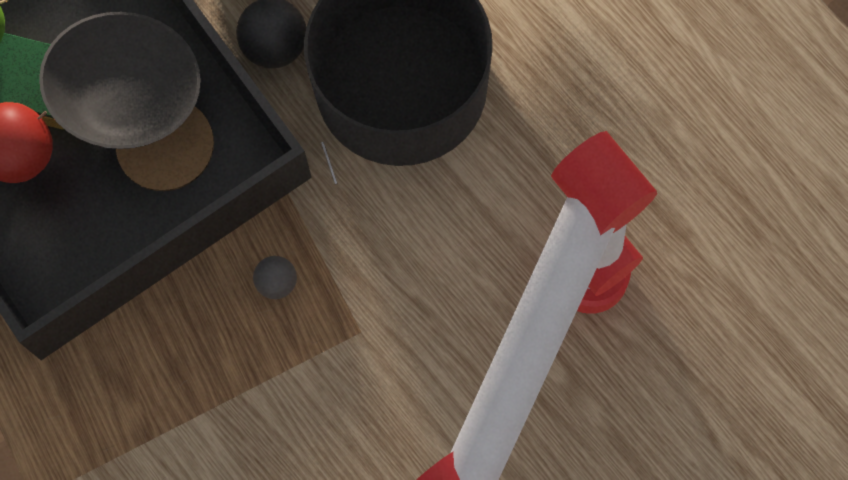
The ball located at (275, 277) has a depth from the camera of 1.41 m.
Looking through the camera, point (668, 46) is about 1.51 m away.
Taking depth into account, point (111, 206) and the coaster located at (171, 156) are 0.07 m apart.
